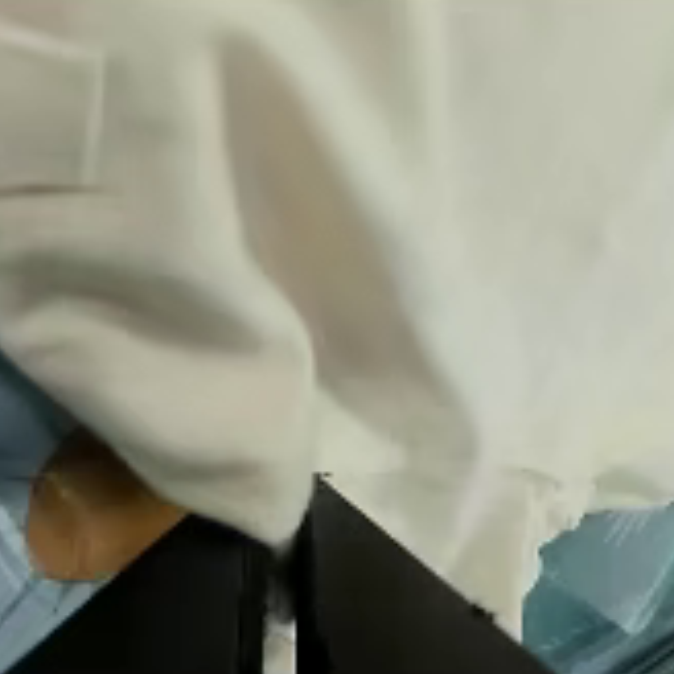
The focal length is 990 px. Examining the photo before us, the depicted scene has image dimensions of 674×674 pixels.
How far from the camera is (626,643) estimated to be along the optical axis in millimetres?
557

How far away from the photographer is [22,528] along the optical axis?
152 mm

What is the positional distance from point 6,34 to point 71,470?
0.218 ft

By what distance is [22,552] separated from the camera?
155 mm

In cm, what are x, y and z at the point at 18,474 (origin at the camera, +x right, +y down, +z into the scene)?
(-4.8, 2.1, 14.5)

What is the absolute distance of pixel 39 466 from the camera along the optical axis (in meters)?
0.147

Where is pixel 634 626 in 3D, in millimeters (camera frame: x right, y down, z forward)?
(165, 160, 550)

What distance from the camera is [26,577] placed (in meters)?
0.158

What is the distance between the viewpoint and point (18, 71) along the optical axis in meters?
0.115

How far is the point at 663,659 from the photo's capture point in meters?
0.654

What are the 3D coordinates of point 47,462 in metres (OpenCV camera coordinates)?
(-0.044, 0.019, 0.149)

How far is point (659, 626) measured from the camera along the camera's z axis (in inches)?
23.69

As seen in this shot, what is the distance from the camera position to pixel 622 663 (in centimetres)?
58.1
